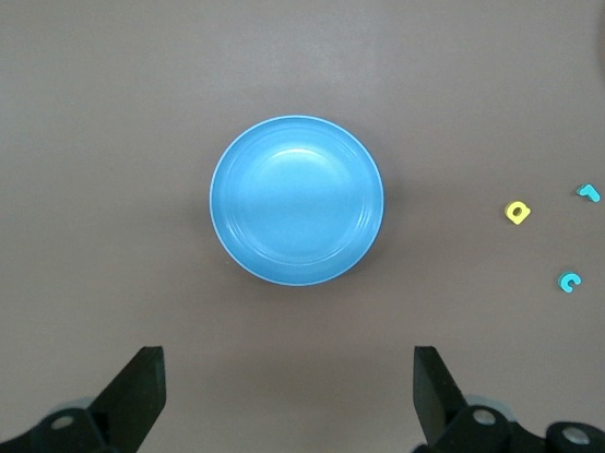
[request] How far should the end effector advance along its axis to be level with the blue plate at (297, 201)?
[reply] 33.8 centimetres.
[request] camera image wise should i go up or down to be aiming at the blue plate at (297, 201)
[reply] Move the hand up.
